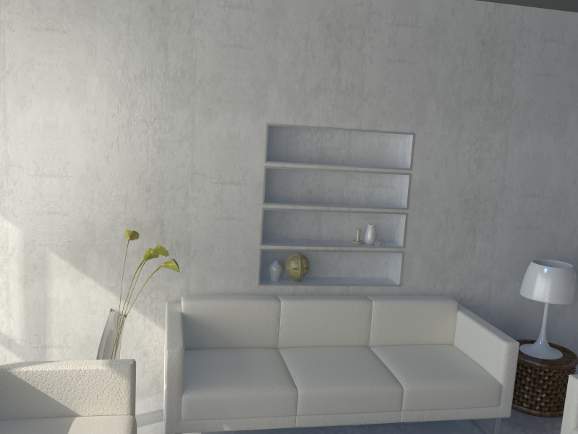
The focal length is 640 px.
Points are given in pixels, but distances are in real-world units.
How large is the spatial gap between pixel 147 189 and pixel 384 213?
4.76 ft

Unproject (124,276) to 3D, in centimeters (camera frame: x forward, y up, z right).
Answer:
(380, -35, -97)

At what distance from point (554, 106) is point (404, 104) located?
104cm

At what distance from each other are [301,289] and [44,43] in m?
2.02

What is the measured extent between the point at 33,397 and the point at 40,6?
2033 millimetres

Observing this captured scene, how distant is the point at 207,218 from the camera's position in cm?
384

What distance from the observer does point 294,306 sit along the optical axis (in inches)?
149

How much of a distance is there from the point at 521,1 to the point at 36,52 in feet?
9.20

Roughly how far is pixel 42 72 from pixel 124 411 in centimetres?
188

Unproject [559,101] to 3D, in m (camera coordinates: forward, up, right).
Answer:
(4.14, 0.75, 1.77)

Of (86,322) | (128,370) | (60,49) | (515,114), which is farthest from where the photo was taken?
(515,114)

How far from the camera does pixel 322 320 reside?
3.82 m

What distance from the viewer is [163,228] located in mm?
3801

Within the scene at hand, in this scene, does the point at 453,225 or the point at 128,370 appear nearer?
the point at 128,370

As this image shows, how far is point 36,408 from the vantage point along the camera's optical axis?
279 centimetres

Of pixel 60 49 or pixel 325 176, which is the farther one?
pixel 325 176

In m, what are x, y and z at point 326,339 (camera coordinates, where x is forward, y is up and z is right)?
(3.84, -0.74, 0.23)

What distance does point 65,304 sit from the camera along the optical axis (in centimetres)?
376

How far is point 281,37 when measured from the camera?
3753 mm

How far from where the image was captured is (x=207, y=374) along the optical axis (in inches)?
131

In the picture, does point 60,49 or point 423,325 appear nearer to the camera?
point 60,49

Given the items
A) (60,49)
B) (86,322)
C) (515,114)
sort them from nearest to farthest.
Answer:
(60,49)
(86,322)
(515,114)

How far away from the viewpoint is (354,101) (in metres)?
3.89
